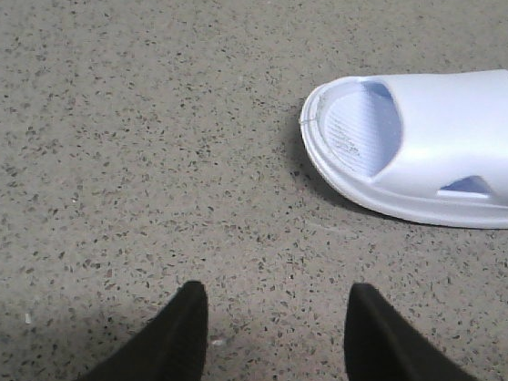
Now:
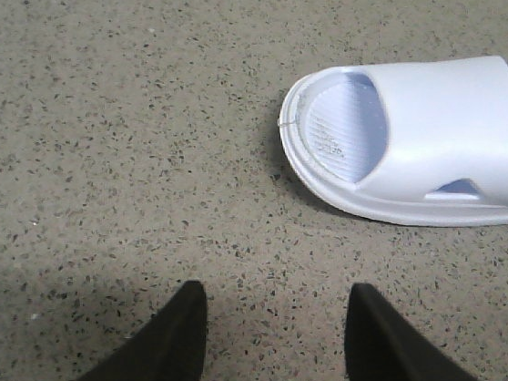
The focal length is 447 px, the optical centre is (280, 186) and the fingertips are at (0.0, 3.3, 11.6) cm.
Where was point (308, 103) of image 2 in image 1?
[327, 105]
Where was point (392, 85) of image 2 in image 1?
[408, 90]
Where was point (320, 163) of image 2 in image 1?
[338, 157]
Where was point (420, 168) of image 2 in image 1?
[432, 164]
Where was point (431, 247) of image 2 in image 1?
[443, 245]
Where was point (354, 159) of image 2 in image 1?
[369, 159]
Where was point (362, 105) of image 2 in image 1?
[377, 112]
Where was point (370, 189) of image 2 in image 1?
[384, 182]
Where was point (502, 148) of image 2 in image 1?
out of view
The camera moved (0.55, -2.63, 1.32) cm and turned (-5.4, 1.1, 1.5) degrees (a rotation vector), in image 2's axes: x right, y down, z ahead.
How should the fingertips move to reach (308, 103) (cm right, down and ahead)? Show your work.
In image 1: (327, 105)
Lens distortion: small
With the camera's turn undone = (327, 105) rotated by (5.4, -1.1, -1.5) degrees = (317, 60)
Parallax in y = 60 - 103 = -43 px
Pixels from centre = 60 - 186 = -126 px
Depth = (focal length * move down - pixels from centre * move ahead) / parallax = (447 * (-2.63) - (-126) * 1.32) / (-43) = (-1175.61 - (-166.32)) / (-43) = -1009.29 / (-43) = 23.5 cm
Right of the camera = (x - centre x) * depth / focal length = (308 - 280) * 23.5 / 447 = 1.5 cm
Down from the camera = (y - centre y) * depth / focal length = (103 - 186) * 23.5 / 447 = -4.4 cm
From the fingertips = (right, down, depth) - fingertips = (1.5, -4.4, 23.5) - (0.0, 3.3, 11.6) = (1.5, -7.7, 11.9) cm
Would closing now pinch that exact spot? no
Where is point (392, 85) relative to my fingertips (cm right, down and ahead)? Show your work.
In image 1: (408, 90)
Lens distortion: small
With the camera's turn undone = (408, 90) rotated by (5.4, -1.1, -1.5) degrees = (399, 42)
Parallax in y = 42 - 85 = -43 px
Pixels from centre = 42 - 186 = -144 px
Depth = (focal length * move down - pixels from centre * move ahead) / parallax = (447 * (-2.63) - (-144) * 1.32) / (-43) = (-1175.61 - (-190.08)) / (-43) = -985.53 / (-43) = 22.9 cm
Right of the camera = (x - centre x) * depth / focal length = (392 - 280) * 22.9 / 447 = 5.7 cm
Down from the camera = (y - centre y) * depth / focal length = (85 - 186) * 22.9 / 447 = -5.2 cm
From the fingertips = (right, down, depth) - fingertips = (5.7, -5.2, 22.9) - (0.0, 3.3, 11.6) = (5.7, -8.5, 11.3) cm
Would closing now pinch that exact spot? no
